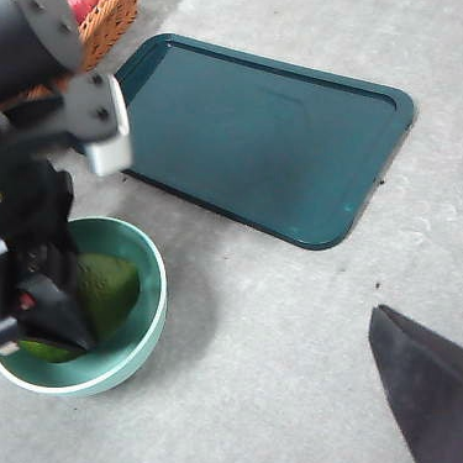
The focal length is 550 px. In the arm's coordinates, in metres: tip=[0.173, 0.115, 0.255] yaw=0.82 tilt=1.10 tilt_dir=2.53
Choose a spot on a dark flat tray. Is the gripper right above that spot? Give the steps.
Dark flat tray: pixel (261, 138)
Going straight down, the gripper lands: below the picture
Error right in the picture ≈ 0.022 m
Error up in the picture ≈ 0.276 m
Picture right, in the arm's axes = (cos(yaw), sin(yaw)) = (cos(0.82), sin(0.82)) = (0.682, 0.731)
Picture up, in the arm's axes = (-sin(yaw), cos(yaw)) = (-0.731, 0.682)
Move = error right × picture right + error up × picture up = 0.022 × (0.682, 0.731) + 0.276 × (-0.731, 0.682) = (-0.187, 0.204) m
Target = tip + move = (0.173, 0.115) + (-0.187, 0.204) = (-0.014, 0.319) m
Distance to move = √((-0.187)² + 0.204²) = 0.277 m
Lined up (within 0.02 m)? 0.277 ≥ 0.02, so no
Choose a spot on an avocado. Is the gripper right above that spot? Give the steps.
Avocado: pixel (108, 287)
Going straight down, the gripper lands: below the picture
Error right in the picture ≈ -0.082 m
Error up in the picture ≈ 0.120 m
Picture right, in the arm's axes = (cos(yaw), sin(yaw)) = (cos(0.82), sin(0.82)) = (0.682, 0.731)
Picture up, in the arm's axes = (-sin(yaw), cos(yaw)) = (-0.731, 0.682)
Move = error right × picture right + error up × picture up = -0.082 × (0.682, 0.731) + 0.120 × (-0.731, 0.682) = (-0.144, 0.022) m
Target = tip + move = (0.173, 0.115) + (-0.144, 0.022) = (0.029, 0.137) m
Distance to move = √((-0.144)² + 0.022²) = 0.146 m
Lined up (within 0.02 m)? 0.146 ≥ 0.02, so no
